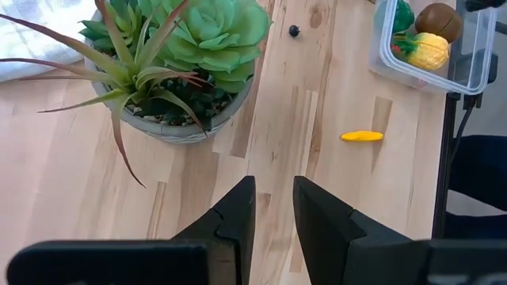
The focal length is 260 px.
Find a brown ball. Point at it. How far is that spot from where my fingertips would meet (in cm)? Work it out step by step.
Where the fingertips would meet: at (278, 189), depth ~ 11.0 cm
Brown ball: at (439, 20), depth ~ 37.5 cm
Forward = object depth - fingertip depth = 37.5 - 11.0 = 26.5 cm
Right of the fingertips ~ 26.2 cm
Down from the fingertips ~ -20.2 cm
Total distance = sqrt(forward**2 + right**2 + down**2) = sqrt(26.5**2 + 26.2**2 + (-20.2)**2) = 42.4 cm
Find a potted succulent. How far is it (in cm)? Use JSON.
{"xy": [171, 51], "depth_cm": 16.4}
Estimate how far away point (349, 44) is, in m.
0.386
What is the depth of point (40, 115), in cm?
28.4
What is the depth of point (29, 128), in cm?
28.1
